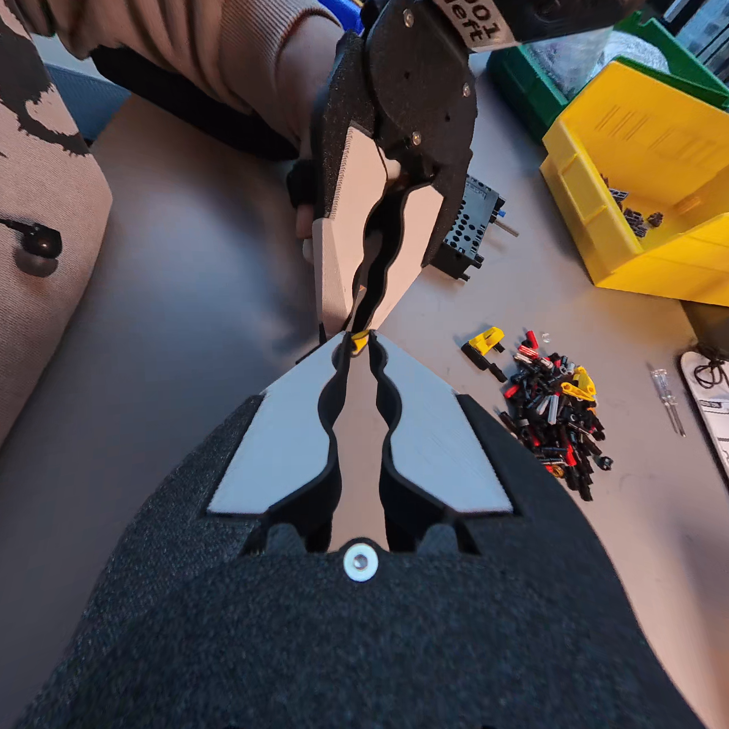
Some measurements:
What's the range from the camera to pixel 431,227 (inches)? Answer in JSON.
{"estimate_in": 6.8}

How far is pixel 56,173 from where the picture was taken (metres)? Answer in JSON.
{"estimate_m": 0.150}

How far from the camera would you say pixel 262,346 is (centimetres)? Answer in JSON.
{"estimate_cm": 18.6}

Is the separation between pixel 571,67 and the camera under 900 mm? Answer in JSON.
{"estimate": true}

